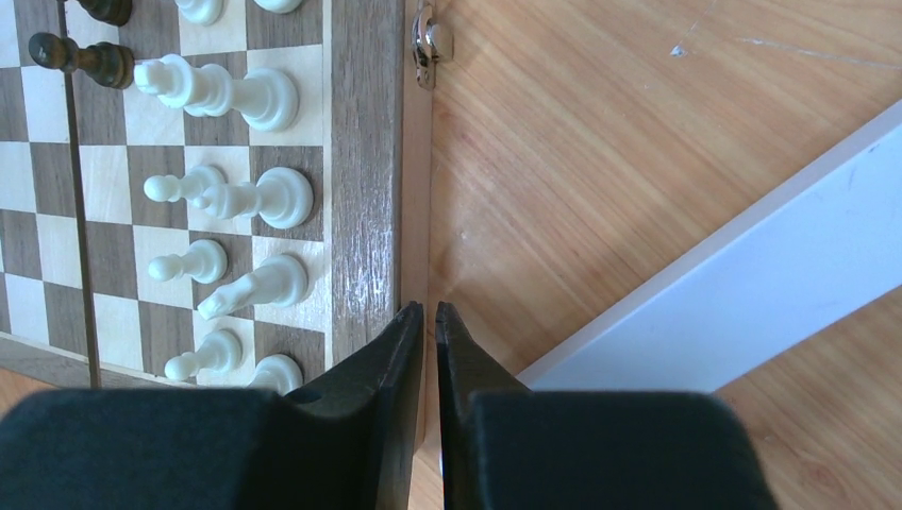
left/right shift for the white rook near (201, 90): Left by 0.066 metres.
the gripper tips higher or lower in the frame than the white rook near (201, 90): Lower.
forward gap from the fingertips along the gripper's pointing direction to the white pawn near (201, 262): 0.017 metres.
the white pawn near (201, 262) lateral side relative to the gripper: Left.
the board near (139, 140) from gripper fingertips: 0.127 metres.
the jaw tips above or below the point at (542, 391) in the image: Above.
